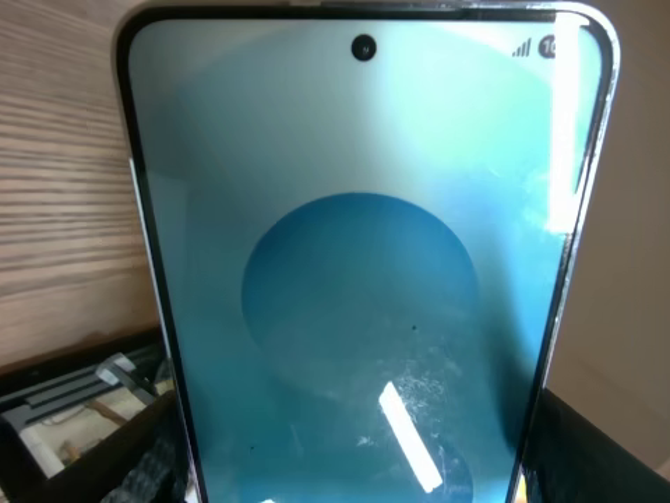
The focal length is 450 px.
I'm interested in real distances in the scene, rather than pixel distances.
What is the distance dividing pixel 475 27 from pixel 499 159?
0.064ft

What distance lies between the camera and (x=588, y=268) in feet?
2.690

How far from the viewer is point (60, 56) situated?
0.749 feet

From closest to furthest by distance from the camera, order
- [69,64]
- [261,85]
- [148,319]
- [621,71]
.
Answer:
[261,85] < [69,64] < [148,319] < [621,71]

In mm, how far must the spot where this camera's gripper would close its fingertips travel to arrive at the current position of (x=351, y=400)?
10

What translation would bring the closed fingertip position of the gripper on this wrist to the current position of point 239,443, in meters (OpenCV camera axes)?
(-0.022, 0.004, -0.004)

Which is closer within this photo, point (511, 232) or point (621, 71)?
point (511, 232)

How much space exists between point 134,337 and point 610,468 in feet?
1.493

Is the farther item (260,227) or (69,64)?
(69,64)

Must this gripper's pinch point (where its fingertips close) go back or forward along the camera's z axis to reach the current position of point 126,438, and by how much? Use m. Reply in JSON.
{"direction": "back", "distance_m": 0.024}

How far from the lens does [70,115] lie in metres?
0.252

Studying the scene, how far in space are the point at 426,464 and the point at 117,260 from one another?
32.8cm

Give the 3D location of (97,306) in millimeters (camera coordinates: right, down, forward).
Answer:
(-193, 45, 376)

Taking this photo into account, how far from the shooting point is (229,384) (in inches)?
3.40

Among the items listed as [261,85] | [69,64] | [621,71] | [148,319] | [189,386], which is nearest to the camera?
[261,85]

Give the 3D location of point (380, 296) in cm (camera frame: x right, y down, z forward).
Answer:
(0.8, 0.8, 7.9)

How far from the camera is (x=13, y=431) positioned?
38.1 centimetres

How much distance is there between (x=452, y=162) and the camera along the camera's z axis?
70 mm

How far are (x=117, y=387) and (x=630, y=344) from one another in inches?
32.71

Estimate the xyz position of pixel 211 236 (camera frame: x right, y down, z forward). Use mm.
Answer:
(-20, -2, 76)

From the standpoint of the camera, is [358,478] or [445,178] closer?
[445,178]

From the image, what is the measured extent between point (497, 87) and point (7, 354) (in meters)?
0.391

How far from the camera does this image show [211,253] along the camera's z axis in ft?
0.252

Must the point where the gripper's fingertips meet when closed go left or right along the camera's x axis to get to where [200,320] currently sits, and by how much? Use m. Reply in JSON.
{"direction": "left", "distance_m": 0.027}

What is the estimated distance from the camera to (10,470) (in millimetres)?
379

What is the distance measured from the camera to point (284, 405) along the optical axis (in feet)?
0.288

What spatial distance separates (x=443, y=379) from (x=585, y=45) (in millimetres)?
60
